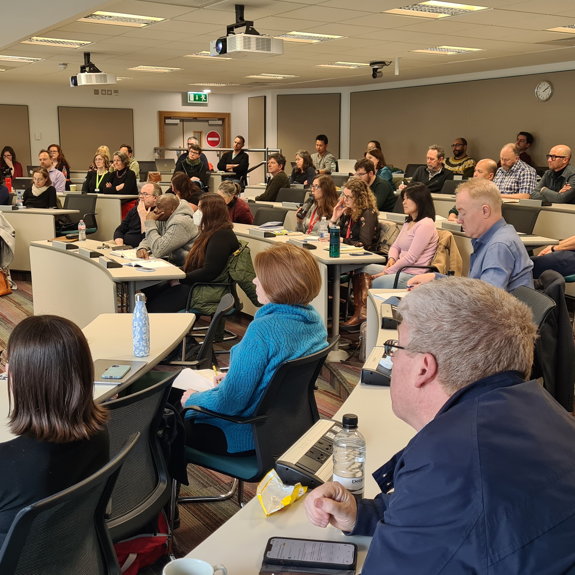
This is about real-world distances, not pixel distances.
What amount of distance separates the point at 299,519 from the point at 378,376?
34.8 inches

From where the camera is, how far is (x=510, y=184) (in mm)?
7191

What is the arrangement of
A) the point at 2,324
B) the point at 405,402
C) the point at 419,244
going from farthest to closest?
the point at 2,324 → the point at 419,244 → the point at 405,402

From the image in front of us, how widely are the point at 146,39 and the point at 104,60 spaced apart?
225cm

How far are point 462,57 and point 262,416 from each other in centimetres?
845

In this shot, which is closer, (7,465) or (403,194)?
(7,465)

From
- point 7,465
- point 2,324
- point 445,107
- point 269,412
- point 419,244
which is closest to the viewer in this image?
point 7,465

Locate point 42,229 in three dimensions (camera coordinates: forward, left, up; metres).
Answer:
(7.43, 2.98, 0.71)

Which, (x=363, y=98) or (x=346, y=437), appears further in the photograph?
(x=363, y=98)

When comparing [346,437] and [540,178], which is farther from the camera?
[540,178]

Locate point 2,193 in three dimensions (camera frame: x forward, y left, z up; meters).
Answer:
(7.84, 3.65, 1.21)

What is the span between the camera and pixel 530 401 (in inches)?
40.1

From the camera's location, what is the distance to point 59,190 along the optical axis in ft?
31.3

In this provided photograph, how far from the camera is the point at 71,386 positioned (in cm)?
156

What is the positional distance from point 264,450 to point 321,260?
2.62m

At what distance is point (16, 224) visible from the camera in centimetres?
754

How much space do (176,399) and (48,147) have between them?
32.6 feet

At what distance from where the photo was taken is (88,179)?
9.29m

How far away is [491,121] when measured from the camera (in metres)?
11.1

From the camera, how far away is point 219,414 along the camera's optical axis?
2.13 m

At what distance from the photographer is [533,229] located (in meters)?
5.69

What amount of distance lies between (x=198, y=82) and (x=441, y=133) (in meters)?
5.23

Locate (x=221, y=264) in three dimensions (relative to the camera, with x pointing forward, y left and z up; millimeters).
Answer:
(4516, 484, 168)
